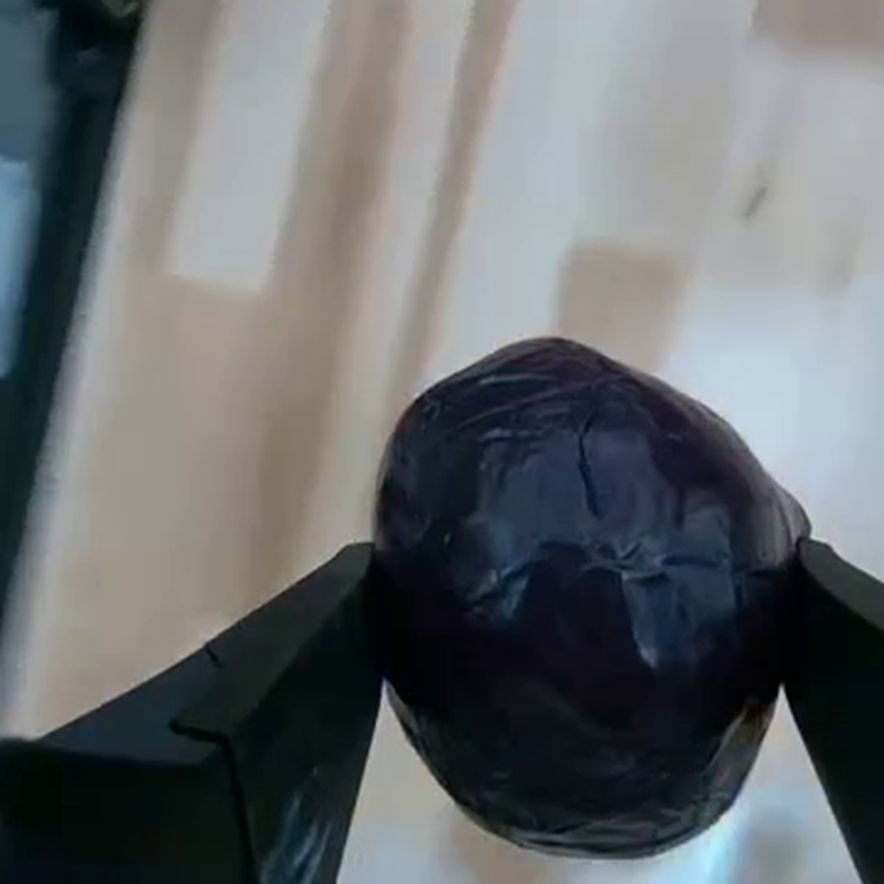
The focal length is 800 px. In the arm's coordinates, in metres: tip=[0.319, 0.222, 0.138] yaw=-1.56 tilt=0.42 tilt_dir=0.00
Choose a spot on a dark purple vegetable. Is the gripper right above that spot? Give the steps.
Dark purple vegetable: at (588, 526)
Where the gripper would land: (577, 582)
Gap right in the picture: about -0.002 m
Gap up in the picture: about 0.009 m
Picture right, in the arm's axes = (cos(yaw), sin(yaw)) = (cos(-1.56), sin(-1.56)) = (0.011, -1.000)
Picture up, in the arm's axes = (-sin(yaw), cos(yaw)) = (1.000, 0.011)
Move = gap right * picture right + gap up * picture up = -0.002 * (0.011, -1.000) + 0.009 * (1.000, 0.011) = (0.009, 0.002) m
New position = tip + move = (0.319, 0.222) + (0.009, 0.002) = (0.328, 0.224) m
Length of the move = sqrt(0.009^2 + 0.002^2) = 0.009 m
Lined up (within 0.02 m)? 0.009 < 0.02, so yes
